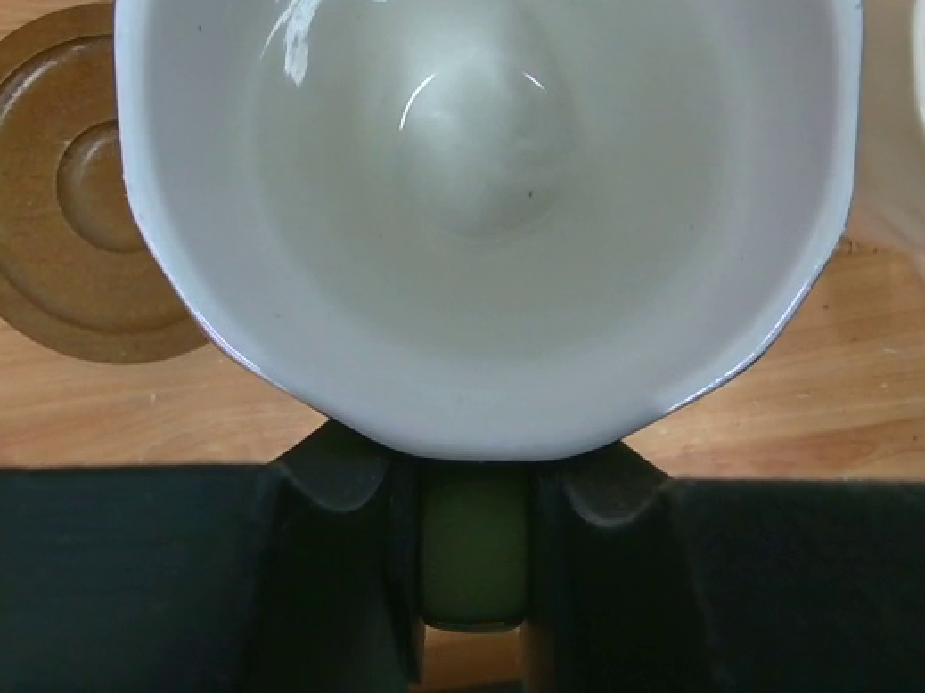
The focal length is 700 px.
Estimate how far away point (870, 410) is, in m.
0.230
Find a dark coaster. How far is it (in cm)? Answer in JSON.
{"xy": [43, 234], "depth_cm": 21.4}
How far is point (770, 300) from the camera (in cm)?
8.3
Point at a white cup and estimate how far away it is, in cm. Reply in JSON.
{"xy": [491, 113], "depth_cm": 11.6}
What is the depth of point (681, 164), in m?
0.100
